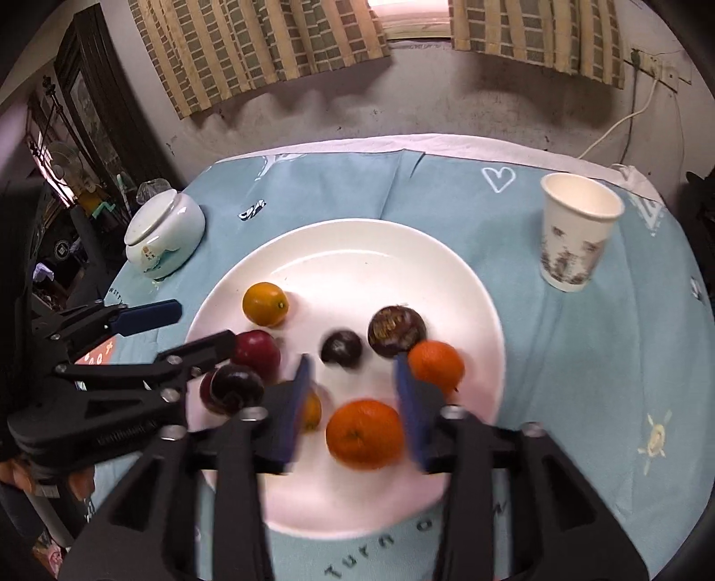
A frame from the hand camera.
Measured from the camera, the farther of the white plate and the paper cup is the white plate.
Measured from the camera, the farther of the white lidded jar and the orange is the white lidded jar.
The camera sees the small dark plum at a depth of 18.1 centimeters.
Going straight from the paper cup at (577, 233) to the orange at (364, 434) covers 19.1 centimeters.
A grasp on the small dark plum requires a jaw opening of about 2.9 centimeters.
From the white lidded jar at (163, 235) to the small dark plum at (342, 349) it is 28.5 centimeters.
